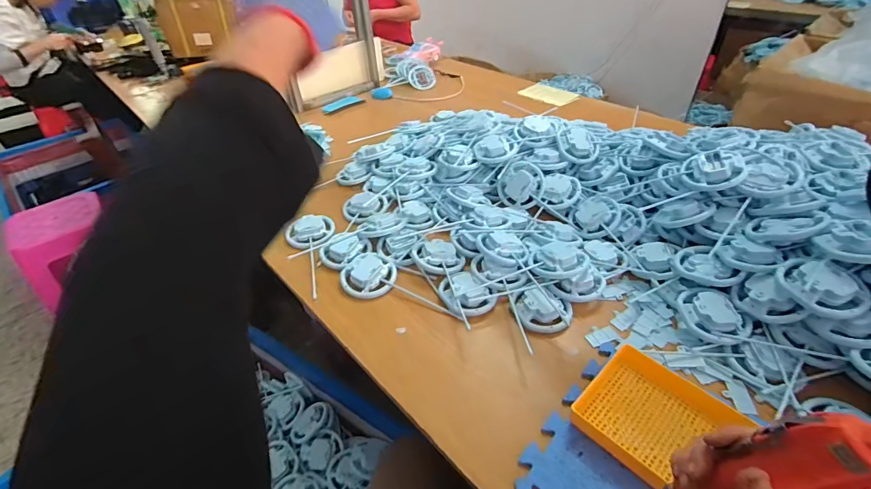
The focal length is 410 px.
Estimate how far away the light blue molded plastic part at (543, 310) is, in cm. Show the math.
Edges: (515, 310), (572, 310)
True size ≈ 9.7 cm
Size in pixels = 572 - 515 = 57 px
Depth = focal length · true size / size in pixels = 410 · 9.7 / 57 = 69.8 cm
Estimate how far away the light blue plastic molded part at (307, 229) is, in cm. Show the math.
Edges: (285, 239), (334, 222)
True size ≈ 11.1 cm
Size in pixels = √((334 - 285)² + (239 - 222)²) = 52 px
Depth = focal length · true size / size in pixels = 410 · 11.1 / 52 = 87.5 cm
